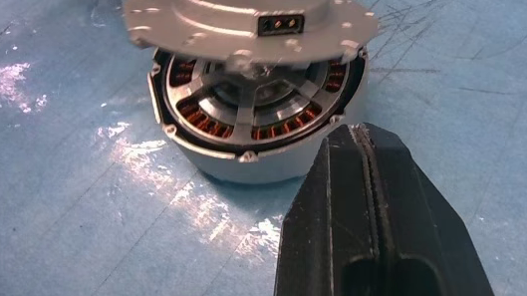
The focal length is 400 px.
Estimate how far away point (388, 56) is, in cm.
21.0
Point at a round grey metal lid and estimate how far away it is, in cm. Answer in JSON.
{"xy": [249, 17], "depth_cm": 12.6}
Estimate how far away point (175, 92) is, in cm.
16.2
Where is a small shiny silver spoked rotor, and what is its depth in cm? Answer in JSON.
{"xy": [255, 114], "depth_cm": 15.5}
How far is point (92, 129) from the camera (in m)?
0.194
